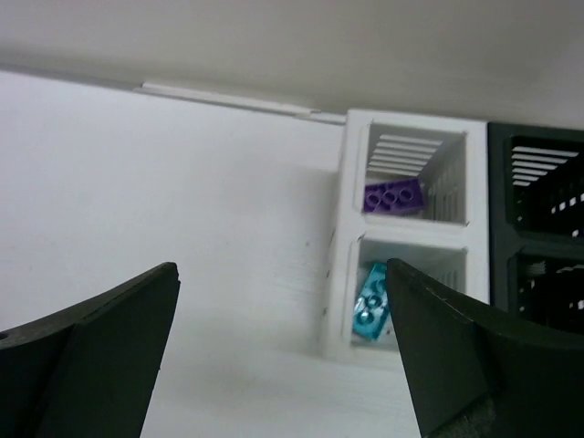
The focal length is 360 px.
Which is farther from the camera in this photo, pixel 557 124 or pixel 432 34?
pixel 557 124

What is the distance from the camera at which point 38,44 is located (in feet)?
1.421

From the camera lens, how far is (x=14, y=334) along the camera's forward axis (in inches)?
3.10

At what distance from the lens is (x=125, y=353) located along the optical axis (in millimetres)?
103

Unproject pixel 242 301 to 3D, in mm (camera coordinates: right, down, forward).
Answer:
(-53, 82, 372)

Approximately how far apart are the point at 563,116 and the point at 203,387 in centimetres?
46.8

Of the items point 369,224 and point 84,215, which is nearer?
point 369,224

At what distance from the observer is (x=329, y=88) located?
1.356 feet

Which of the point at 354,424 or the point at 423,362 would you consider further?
the point at 354,424

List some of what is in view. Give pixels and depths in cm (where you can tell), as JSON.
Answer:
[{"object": "purple brick", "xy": [392, 196], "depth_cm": 35.2}, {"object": "black container", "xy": [543, 228]}, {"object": "teal brick", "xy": [370, 301], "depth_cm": 32.7}]

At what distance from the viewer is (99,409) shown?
8.9 centimetres

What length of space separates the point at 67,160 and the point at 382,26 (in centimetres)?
37.3

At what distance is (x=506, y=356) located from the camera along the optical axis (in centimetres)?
6.4

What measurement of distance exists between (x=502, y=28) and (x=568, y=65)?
0.254 feet

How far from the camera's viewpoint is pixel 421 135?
0.284 metres

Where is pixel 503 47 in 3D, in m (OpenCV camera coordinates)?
(0.184, -0.153, 0.313)

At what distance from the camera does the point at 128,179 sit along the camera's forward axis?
1.349 feet

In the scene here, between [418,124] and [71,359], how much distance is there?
0.265m
